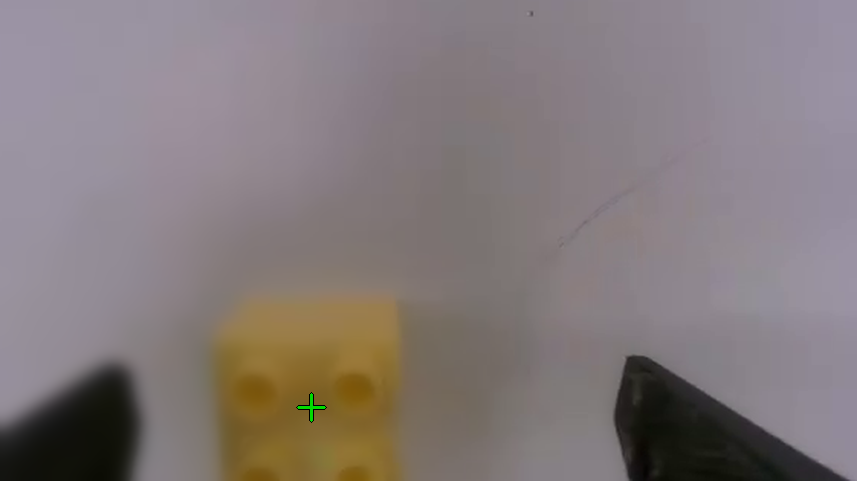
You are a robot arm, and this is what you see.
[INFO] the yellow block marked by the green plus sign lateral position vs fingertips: 0.4 inches left.
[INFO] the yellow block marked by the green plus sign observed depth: 3.6 inches.
